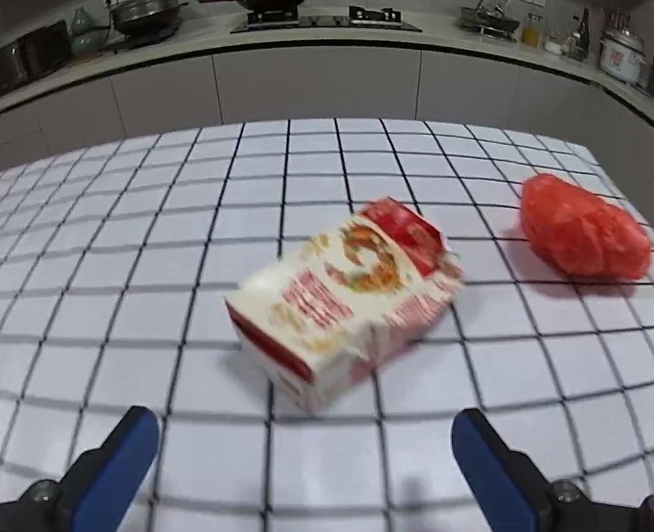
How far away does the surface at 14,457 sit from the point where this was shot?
Roughly 118 millimetres
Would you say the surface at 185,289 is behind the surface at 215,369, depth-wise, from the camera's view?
Yes
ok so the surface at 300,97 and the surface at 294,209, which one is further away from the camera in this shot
The surface at 300,97
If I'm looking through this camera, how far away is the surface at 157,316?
Roughly 183 millimetres
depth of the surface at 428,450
Roughly 135 millimetres
